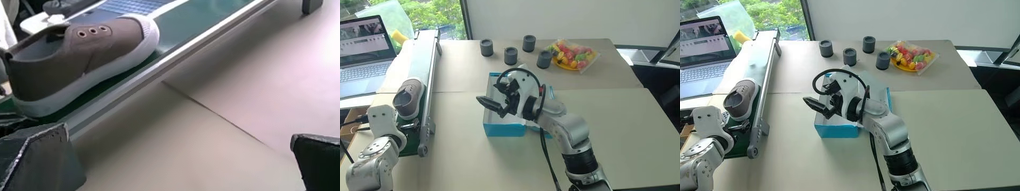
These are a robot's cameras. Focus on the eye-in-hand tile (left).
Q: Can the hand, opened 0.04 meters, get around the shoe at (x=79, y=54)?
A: nope
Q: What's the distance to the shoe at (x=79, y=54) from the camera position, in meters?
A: 0.334
